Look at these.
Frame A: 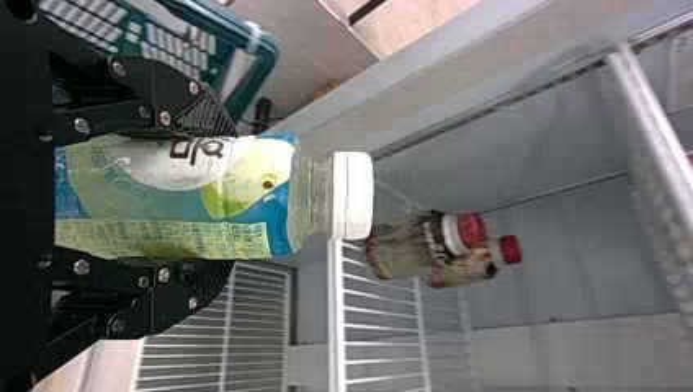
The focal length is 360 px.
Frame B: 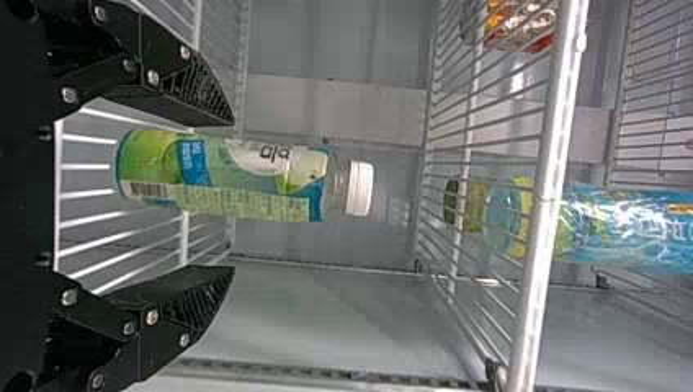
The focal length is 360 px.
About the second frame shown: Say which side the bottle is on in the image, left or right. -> Left.
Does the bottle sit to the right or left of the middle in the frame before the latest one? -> Left.
